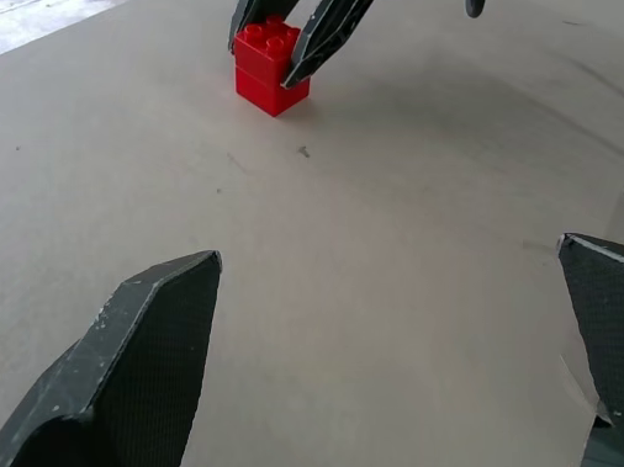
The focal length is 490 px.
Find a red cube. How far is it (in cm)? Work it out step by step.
Pixel: (269, 62)
Opposite edges: (261, 22), (277, 115)
Span in pixels = √((277 - 261)² + (115 - 22)²) = 94 px
True span ≈ 5.1 cm
Distance from the camera = focal length × true span / span in pixels = 490 × 5.1 / 94 = 26.6 cm
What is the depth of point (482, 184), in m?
0.255
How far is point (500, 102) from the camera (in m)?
0.302
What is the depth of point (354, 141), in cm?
25.8
